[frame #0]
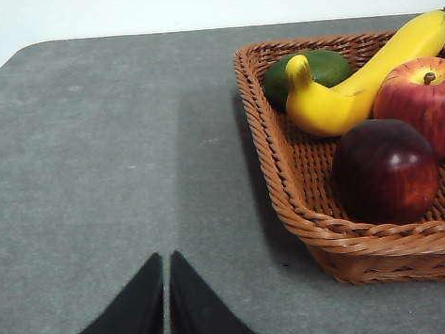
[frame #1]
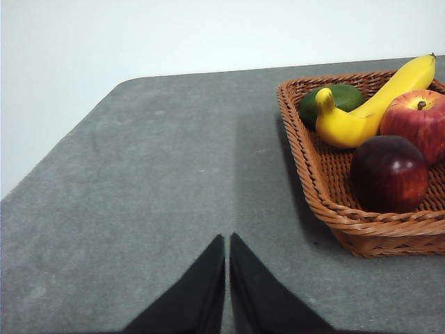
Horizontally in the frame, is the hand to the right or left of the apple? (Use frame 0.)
left
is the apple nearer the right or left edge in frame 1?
right
